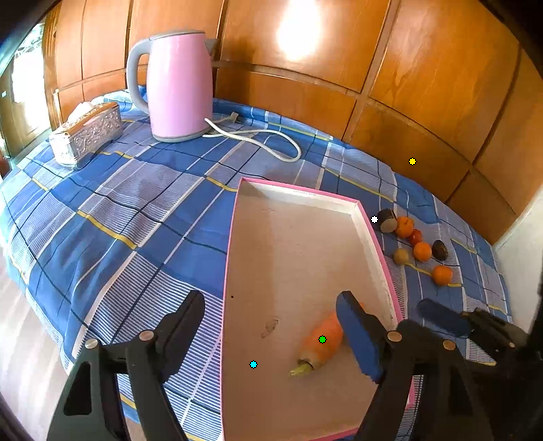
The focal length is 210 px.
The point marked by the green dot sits 15.8 centimeters from the camera.
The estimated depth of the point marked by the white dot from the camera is 33.3 centimeters.
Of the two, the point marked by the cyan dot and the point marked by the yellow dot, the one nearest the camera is the point marked by the cyan dot.
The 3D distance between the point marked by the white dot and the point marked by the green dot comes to 25.2 centimeters.
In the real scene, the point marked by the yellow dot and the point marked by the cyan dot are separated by 57.4 centimeters, point to point.
